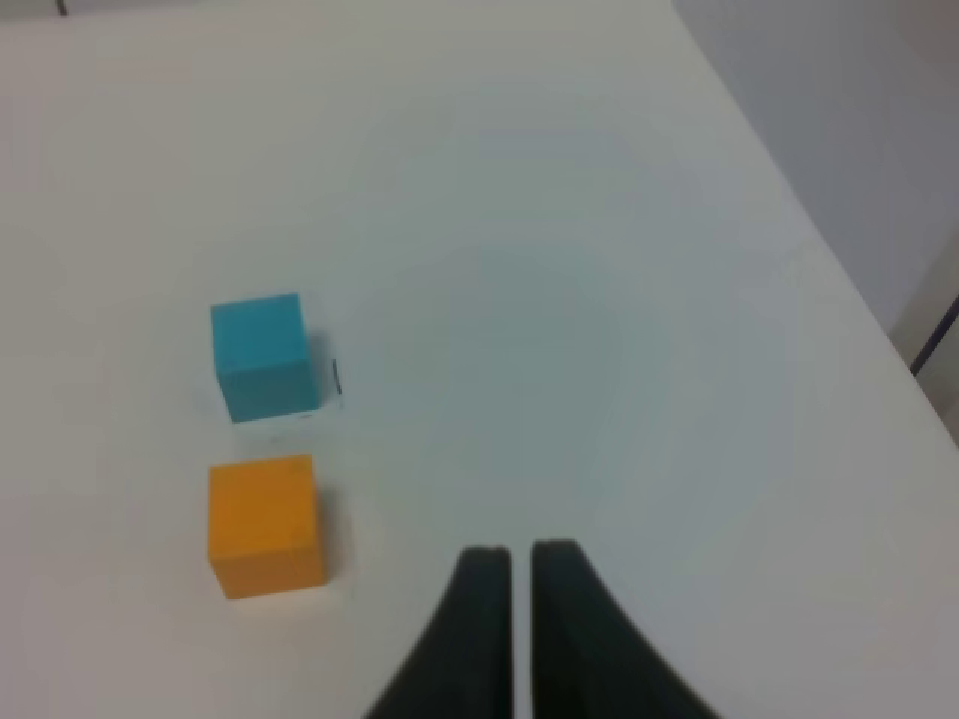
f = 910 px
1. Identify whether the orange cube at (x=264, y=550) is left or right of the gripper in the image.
left
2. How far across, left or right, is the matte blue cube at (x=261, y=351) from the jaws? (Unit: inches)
left: 3.6
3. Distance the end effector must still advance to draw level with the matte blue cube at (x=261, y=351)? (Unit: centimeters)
27.7
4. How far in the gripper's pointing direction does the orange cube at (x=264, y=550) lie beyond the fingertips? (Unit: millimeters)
197
